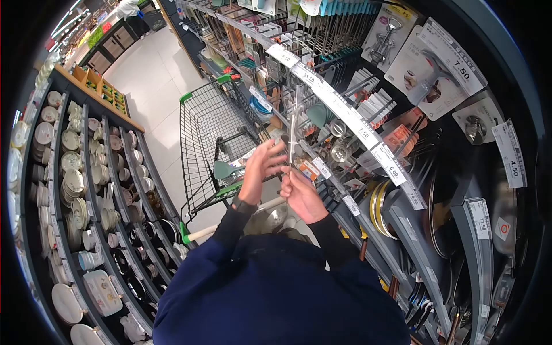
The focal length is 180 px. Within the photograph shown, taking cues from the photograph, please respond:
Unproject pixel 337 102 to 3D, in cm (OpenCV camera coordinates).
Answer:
(13.1, -17.6, 36.3)

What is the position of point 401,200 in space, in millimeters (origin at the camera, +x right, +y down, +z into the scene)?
(370, 64, 447)

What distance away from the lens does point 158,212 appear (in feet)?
4.857

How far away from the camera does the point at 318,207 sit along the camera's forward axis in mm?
375

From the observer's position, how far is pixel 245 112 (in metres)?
1.258

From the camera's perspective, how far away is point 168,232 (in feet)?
4.300

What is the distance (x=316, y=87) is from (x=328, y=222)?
1.037ft

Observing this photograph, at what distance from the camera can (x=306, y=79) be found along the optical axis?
38.9 centimetres

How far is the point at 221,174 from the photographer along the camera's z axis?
1111mm

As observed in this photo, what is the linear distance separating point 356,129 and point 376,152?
0.070m

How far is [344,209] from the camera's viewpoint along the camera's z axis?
3.365ft

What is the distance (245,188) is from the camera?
377mm

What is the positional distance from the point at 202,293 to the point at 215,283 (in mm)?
41

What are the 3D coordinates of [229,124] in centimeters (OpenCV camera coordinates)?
(-37.4, -40.1, 122.2)

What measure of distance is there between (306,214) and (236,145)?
3.117ft

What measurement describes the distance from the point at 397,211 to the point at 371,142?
0.244 m

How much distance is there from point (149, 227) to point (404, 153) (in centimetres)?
162.5

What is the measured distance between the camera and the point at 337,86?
529mm
